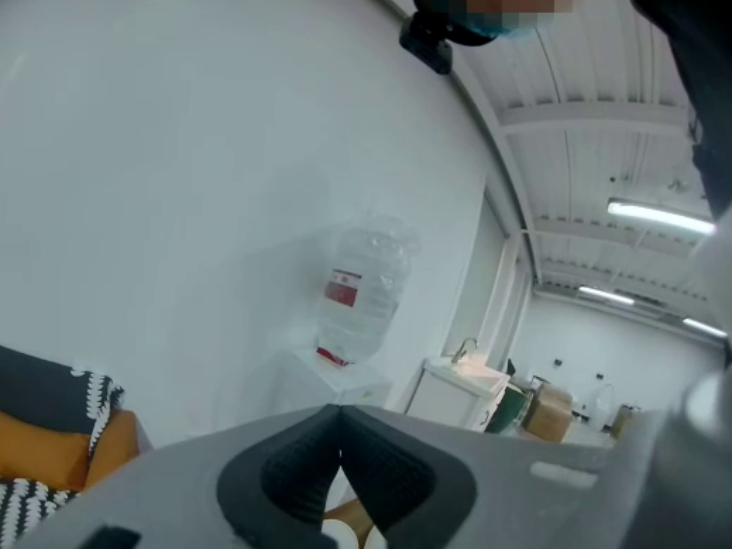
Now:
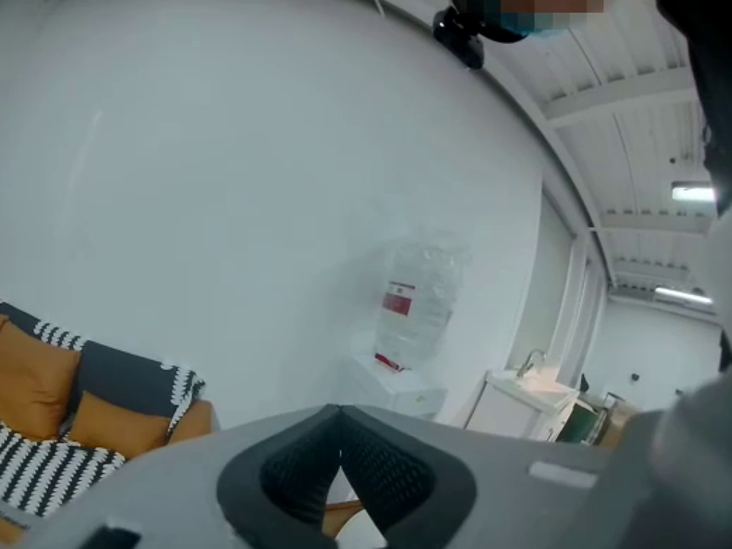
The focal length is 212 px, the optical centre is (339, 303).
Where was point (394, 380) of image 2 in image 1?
[338, 376]
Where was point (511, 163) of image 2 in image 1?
[459, 161]
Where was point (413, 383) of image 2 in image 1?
[359, 378]
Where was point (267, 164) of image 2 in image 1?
[201, 125]
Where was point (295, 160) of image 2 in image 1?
[235, 124]
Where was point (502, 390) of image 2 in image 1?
[440, 376]
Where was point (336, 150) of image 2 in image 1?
[284, 119]
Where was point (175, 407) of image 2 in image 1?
[93, 421]
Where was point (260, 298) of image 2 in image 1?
[182, 286]
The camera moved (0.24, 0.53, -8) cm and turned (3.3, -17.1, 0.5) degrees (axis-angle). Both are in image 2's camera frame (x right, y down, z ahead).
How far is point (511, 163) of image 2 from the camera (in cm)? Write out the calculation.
Same point in image 1: (459, 161)
Lens distortion: too large to triangulate
Estimated depth: about 106.3 cm
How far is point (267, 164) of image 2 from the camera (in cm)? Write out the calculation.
Same point in image 1: (201, 125)
Lens distortion: too large to triangulate
Estimated depth: about 66.1 cm
